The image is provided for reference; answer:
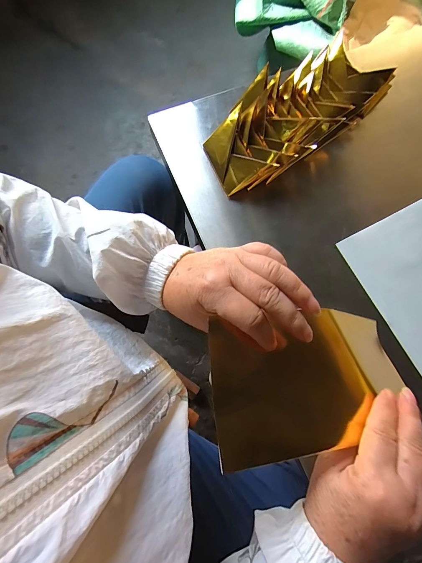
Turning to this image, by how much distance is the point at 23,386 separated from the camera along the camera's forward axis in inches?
5.76

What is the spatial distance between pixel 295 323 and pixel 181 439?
12.9 centimetres

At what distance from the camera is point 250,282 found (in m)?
0.197

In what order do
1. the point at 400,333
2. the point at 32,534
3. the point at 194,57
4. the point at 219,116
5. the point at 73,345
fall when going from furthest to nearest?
the point at 194,57
the point at 219,116
the point at 400,333
the point at 73,345
the point at 32,534

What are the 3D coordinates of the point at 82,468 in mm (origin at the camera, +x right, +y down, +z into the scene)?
(-68, 100, 147)

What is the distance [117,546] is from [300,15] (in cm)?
108.8

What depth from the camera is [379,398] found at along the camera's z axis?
22.4 centimetres

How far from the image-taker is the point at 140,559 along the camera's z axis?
15.2 centimetres

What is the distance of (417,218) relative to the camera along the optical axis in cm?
38.5

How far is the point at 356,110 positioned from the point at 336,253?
212 mm

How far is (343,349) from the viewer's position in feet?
0.797

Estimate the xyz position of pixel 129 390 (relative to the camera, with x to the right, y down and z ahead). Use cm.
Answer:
(-5.9, 7.8, 19.7)

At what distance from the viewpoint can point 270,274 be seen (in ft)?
0.651

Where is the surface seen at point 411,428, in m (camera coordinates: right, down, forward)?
(0.150, 0.110, 0.205)

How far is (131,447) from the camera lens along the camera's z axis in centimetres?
17.5

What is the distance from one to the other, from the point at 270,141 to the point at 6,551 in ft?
1.428

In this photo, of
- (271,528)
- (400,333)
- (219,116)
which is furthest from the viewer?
(219,116)

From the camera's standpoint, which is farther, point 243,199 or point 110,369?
point 243,199

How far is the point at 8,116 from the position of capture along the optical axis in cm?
113.3

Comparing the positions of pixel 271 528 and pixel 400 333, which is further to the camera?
pixel 400 333

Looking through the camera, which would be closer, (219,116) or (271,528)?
(271,528)

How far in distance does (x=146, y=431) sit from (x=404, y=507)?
6.94 inches

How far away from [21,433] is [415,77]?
669mm
